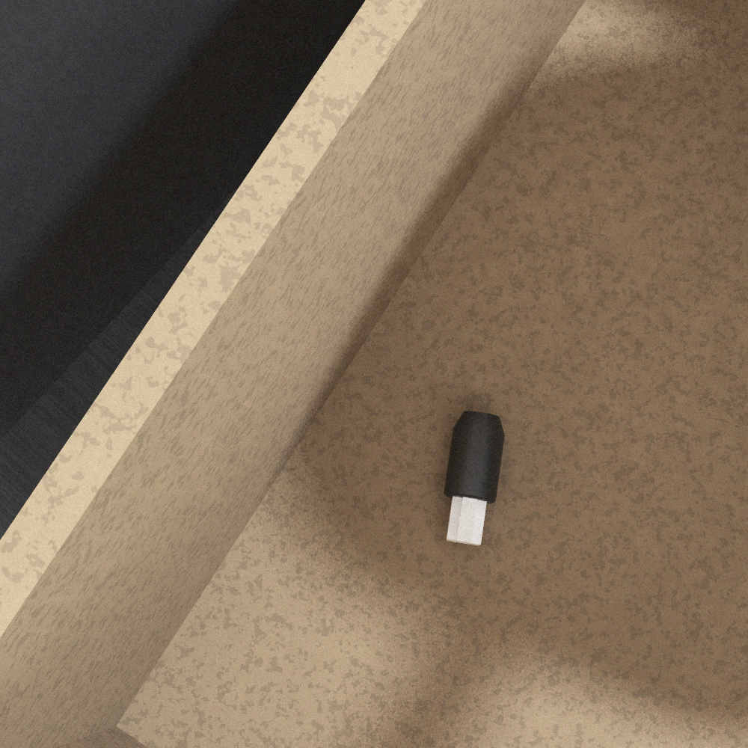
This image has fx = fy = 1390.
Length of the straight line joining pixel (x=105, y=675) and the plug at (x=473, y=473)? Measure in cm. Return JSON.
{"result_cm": 14.3}
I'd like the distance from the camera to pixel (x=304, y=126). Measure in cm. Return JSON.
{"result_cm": 27.6}
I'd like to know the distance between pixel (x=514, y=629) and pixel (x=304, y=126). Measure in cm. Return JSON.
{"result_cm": 24.6}
